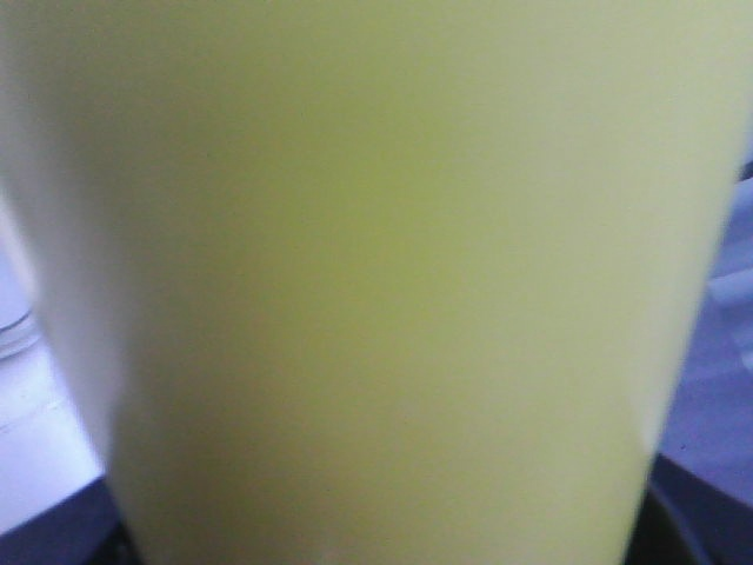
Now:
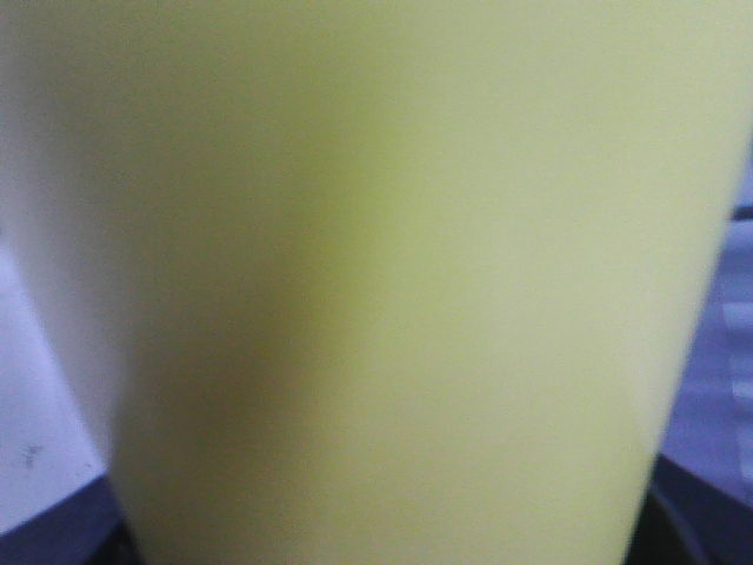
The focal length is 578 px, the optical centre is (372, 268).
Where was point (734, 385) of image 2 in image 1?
[744, 355]
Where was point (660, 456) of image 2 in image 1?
on the gripper
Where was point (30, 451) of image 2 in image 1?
hidden
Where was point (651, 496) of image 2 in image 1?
on the gripper
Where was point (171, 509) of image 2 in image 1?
on the gripper
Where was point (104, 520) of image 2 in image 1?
on the gripper
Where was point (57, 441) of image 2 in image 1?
hidden
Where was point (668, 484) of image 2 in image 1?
on the gripper
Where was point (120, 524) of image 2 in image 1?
on the gripper
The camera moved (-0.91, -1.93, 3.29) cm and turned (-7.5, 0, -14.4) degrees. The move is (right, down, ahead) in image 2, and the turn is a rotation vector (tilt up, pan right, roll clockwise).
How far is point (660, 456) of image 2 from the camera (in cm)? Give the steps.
In image 1: it moves with the camera, so can't triangulate
Depth ≈ 6.4 cm
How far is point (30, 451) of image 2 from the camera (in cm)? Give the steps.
In image 1: hidden, so can't triangulate
Depth ≈ 23.5 cm
